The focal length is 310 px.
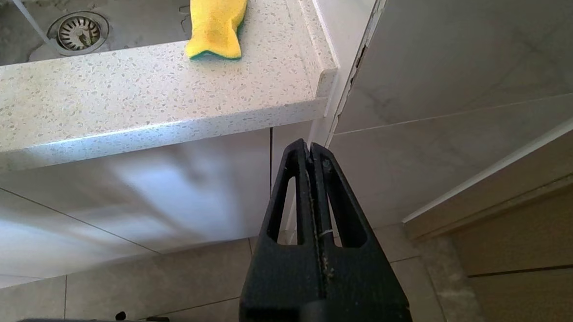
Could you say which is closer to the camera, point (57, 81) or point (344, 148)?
point (57, 81)

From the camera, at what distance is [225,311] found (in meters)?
1.071

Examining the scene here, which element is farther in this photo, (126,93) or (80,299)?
(80,299)

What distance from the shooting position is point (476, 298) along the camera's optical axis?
1.112 metres

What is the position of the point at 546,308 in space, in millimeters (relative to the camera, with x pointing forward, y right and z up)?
(829, 687, -392)

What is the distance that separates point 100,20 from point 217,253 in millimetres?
831

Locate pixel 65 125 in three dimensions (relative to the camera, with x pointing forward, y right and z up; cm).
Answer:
(27.8, -20.4, 3.3)

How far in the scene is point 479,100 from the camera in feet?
1.137

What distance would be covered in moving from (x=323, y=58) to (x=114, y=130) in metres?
0.199

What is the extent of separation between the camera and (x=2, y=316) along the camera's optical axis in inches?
40.45

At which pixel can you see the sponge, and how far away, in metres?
(216, 22), 0.306 metres

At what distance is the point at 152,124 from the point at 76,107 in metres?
0.076

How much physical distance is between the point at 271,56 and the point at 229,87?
0.056 m

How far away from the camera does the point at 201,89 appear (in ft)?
0.982

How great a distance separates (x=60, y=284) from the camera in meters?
1.070

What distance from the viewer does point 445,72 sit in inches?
10.79

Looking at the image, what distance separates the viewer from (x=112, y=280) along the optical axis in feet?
3.568

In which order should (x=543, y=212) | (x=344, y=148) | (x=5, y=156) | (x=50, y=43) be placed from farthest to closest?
(x=543, y=212), (x=50, y=43), (x=344, y=148), (x=5, y=156)
